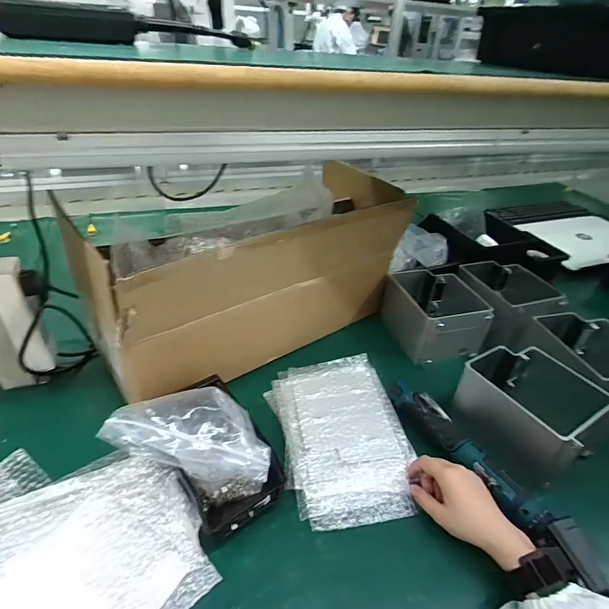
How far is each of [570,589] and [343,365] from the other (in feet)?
1.255

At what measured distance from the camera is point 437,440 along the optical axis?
0.548m

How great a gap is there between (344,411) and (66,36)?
0.581 m

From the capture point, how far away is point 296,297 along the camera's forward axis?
0.635 metres

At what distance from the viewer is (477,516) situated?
44.3 cm

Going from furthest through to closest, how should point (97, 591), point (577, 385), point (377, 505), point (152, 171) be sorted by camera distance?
point (152, 171), point (577, 385), point (377, 505), point (97, 591)

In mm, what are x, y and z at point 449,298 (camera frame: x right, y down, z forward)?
(289, -13, 789)

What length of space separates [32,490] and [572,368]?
723 millimetres

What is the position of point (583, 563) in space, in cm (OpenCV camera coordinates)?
(28.5, 26.5, 40.6)

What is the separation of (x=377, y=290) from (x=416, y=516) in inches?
16.18

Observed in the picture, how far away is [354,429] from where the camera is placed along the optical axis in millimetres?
551

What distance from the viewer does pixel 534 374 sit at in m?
0.594

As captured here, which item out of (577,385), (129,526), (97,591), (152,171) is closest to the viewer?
(97,591)

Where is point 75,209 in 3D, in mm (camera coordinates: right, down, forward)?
(-505, -210, 872)

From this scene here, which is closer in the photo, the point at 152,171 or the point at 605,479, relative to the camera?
the point at 605,479

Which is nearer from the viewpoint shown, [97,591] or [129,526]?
[97,591]

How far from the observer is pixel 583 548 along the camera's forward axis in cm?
41.1

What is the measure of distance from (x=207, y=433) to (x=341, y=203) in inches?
21.98

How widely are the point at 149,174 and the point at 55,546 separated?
0.687m

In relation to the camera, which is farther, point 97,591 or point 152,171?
point 152,171

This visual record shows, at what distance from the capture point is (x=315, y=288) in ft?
2.090

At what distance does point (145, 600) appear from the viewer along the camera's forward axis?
0.388 m

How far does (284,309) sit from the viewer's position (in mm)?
640
